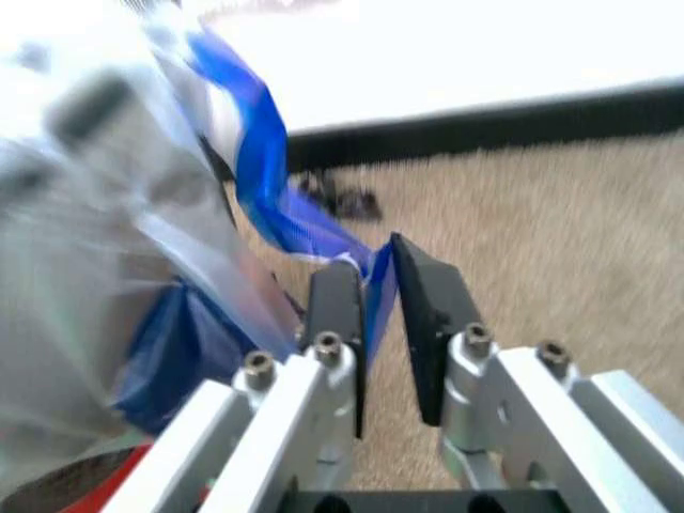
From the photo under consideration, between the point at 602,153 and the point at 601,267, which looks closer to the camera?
the point at 601,267

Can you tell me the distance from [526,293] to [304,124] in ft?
0.969

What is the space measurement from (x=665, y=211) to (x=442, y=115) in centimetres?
23.0

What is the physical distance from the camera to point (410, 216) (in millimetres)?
409

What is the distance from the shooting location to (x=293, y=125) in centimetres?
45.1

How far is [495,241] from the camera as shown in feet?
1.197

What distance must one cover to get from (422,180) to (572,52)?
0.587ft

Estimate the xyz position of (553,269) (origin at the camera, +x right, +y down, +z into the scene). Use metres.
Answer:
(0.206, 0.007, 0.334)

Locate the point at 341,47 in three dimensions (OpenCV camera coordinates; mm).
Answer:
(2, -178, 387)

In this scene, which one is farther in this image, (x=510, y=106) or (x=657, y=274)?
(x=510, y=106)

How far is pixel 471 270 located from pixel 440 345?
286mm

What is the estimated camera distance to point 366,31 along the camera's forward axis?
0.374 metres

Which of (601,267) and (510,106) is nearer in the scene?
(601,267)

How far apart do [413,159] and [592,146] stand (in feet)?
0.671

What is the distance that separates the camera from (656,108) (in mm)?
373

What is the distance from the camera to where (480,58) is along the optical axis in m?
0.373

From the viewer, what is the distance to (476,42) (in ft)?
1.195

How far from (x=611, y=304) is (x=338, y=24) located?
33.3cm

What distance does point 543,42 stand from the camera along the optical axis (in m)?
0.356

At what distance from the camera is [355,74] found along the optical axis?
1.318ft

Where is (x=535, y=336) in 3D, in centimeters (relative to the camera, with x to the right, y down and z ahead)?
(17.3, 5.0, 30.5)
